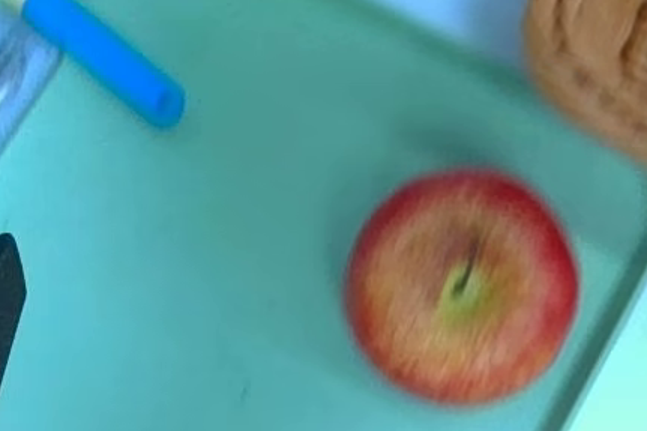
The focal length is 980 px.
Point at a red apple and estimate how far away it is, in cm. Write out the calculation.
Location: (461, 275)
Edges: (461, 170), (461, 403)
Size in pixels = 403 - 170 = 233 px
Real size ≈ 7.2 cm
Depth = focal length × real size / size in pixels = 980 × 7.2 / 233 = 30.3 cm
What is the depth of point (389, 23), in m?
0.37
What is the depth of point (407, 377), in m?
0.30
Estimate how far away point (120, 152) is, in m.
0.37
